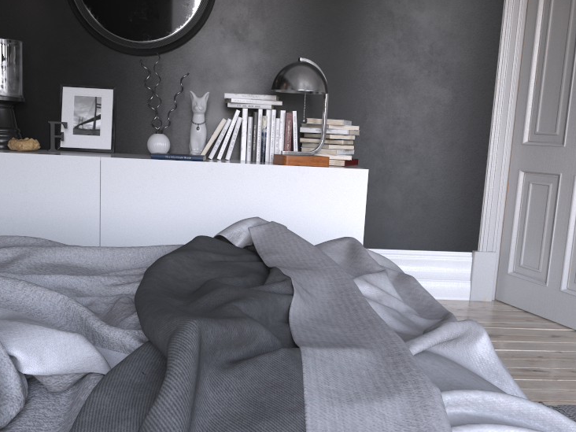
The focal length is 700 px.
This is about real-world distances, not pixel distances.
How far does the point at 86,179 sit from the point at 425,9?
2.36 m

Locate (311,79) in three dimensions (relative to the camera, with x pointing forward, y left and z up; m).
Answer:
(3.81, -0.12, 0.73)

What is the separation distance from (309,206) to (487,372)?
7.99ft

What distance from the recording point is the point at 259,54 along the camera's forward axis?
14.5 feet

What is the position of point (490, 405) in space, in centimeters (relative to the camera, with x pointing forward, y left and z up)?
(108, -32, -30)

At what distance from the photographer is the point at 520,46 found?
181 inches

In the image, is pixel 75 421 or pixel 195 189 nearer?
pixel 75 421

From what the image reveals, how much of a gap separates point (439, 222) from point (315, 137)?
109 cm

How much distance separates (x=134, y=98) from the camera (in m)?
4.38

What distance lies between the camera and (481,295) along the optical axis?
4.74 meters

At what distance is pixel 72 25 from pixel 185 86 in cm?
76

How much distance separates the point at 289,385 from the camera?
98 cm

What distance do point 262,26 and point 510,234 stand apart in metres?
2.11

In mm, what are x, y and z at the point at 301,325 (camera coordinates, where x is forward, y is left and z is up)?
(1363, -27, -215)

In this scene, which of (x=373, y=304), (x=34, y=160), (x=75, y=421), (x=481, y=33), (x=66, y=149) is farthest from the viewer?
(x=481, y=33)

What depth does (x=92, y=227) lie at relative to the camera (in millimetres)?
3804

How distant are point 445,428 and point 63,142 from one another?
3.77 m

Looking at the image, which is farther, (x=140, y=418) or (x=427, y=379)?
(x=427, y=379)

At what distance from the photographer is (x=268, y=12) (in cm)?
441

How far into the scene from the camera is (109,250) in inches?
77.6

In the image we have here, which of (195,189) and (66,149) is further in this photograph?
(66,149)

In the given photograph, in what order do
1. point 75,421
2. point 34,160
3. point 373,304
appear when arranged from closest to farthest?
point 75,421, point 373,304, point 34,160

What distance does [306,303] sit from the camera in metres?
1.54
